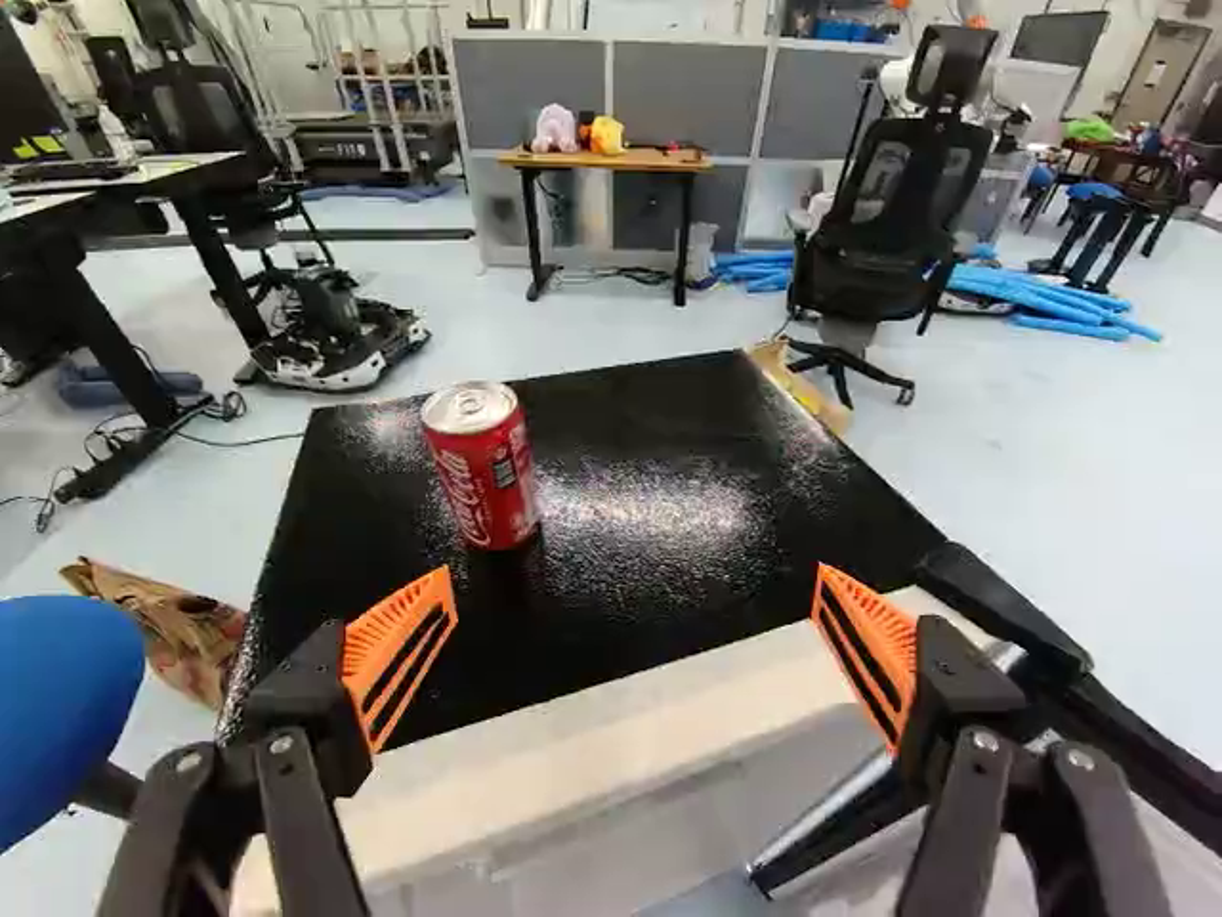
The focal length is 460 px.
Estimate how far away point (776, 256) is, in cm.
288.4
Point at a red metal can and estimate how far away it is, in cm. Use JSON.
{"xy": [487, 472], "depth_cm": 26.8}
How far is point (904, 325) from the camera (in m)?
2.56
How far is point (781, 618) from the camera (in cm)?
28.3
